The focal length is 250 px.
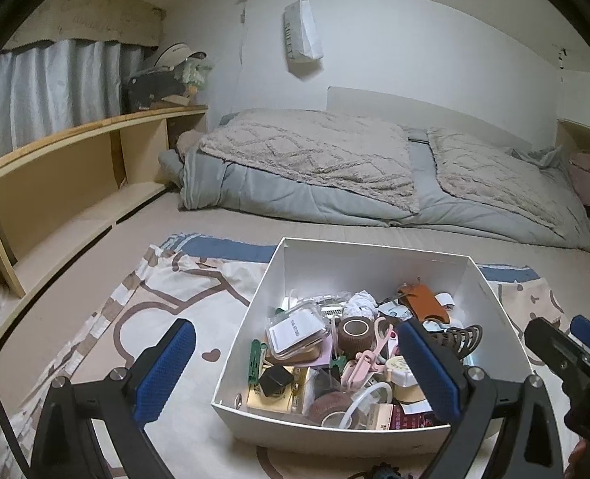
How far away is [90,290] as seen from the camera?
0.353m

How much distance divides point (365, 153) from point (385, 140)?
0.134 meters

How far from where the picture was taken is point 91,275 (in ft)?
1.279

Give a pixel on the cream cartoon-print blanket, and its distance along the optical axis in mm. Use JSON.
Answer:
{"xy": [164, 298], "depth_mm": 359}

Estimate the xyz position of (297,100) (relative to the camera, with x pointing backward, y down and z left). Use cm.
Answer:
(-94.9, -59.8, -1.0)

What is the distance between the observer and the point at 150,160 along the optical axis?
793 mm

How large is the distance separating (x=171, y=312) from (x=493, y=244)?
2.857 feet

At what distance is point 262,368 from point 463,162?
2.857ft

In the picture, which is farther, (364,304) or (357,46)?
(357,46)

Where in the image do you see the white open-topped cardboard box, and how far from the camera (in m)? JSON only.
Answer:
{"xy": [253, 322], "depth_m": 0.249}

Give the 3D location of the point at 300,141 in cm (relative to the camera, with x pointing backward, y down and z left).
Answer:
(-71.8, -30.2, -1.8)

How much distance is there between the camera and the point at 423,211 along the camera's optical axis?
26.38 inches

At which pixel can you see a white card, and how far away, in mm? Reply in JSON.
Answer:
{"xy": [295, 333], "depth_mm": 265}

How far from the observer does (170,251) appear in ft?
1.454

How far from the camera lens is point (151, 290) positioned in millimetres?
361

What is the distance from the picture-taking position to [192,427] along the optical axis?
0.645 feet

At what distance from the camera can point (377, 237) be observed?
2.049ft

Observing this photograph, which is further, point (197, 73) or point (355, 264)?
point (197, 73)

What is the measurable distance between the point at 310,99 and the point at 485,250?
88.0 centimetres
